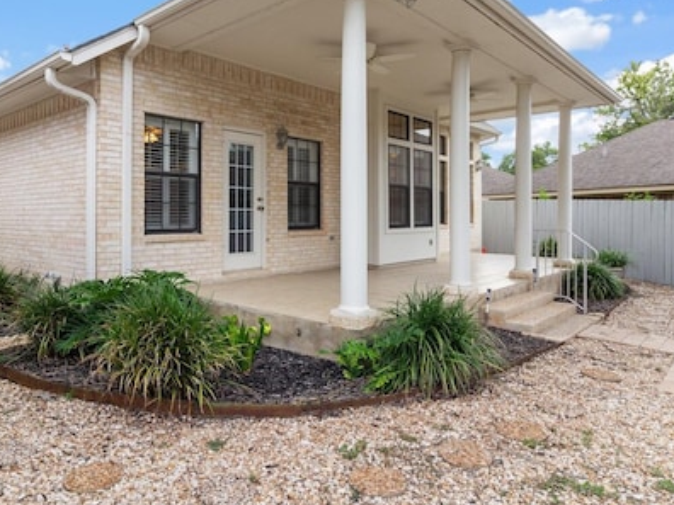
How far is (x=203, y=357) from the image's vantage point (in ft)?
12.0

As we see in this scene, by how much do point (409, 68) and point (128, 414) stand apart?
18.8 ft

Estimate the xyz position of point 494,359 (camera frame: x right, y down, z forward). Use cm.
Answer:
(130, 89, 439)

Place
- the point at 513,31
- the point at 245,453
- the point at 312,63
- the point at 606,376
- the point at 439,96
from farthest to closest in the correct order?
the point at 439,96
the point at 312,63
the point at 513,31
the point at 606,376
the point at 245,453

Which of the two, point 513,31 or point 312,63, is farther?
point 312,63

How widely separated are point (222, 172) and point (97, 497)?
4.66 metres

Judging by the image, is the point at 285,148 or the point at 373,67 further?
the point at 285,148

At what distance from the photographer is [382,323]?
4.47 meters

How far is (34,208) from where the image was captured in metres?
6.45

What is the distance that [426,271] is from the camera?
26.8 ft

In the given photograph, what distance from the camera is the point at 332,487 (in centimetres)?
262

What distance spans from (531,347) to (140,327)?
384 centimetres

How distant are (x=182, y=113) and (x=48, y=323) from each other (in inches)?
117

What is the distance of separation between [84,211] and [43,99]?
2.01 m

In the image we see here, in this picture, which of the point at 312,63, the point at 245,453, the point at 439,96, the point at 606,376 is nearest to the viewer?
the point at 245,453

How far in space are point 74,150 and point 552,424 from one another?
561 cm

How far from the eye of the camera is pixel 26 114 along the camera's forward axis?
664 cm

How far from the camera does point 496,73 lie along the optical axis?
7226 mm

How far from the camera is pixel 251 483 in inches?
103

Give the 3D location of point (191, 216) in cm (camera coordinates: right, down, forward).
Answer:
(-191, -47, 623)

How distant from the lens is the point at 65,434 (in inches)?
121

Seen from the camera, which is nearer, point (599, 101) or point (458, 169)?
point (458, 169)

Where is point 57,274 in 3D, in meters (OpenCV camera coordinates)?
(-3.61, 0.29, 6.03)
